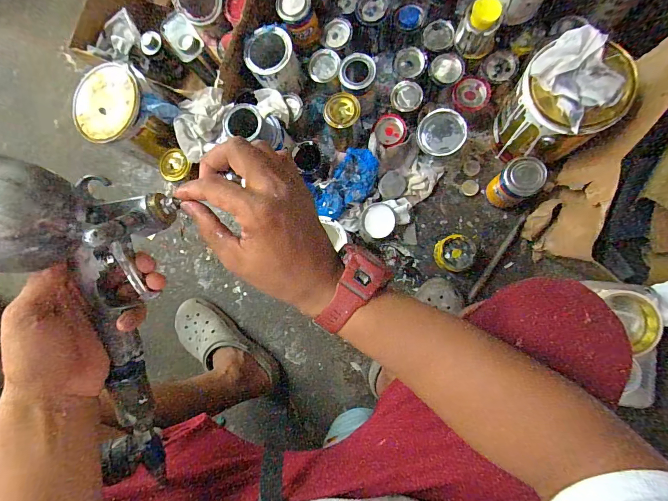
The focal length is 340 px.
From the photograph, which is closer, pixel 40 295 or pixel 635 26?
pixel 40 295

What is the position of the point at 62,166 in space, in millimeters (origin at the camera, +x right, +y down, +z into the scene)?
(-757, -233, 944)

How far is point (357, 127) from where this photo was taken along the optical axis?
2.647 ft

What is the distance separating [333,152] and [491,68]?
0.384 m

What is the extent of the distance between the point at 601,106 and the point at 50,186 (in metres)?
0.680

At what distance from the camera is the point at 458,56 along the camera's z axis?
27.95 inches

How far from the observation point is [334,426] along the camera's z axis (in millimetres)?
739

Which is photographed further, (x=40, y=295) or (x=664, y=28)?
(x=664, y=28)

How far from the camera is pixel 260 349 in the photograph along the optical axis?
78.7 cm

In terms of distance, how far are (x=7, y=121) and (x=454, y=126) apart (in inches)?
50.59

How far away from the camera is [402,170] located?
0.777 m

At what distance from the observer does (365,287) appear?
0.280m

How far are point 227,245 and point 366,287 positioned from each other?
0.118 meters

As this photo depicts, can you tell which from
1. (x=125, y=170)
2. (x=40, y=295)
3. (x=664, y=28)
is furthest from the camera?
(x=125, y=170)

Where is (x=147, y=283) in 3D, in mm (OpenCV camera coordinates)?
(-164, 29, 299)

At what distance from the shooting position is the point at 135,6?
0.846 meters

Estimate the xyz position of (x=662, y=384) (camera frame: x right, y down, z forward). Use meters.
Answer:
(0.521, 0.213, 0.537)

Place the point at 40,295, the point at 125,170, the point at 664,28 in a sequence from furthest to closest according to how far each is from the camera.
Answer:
the point at 125,170 > the point at 664,28 > the point at 40,295

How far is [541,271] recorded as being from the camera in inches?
27.96

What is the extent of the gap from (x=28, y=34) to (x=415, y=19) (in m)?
1.113

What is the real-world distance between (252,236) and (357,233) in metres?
0.556

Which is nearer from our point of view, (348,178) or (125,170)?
(348,178)

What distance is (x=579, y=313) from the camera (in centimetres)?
32.2
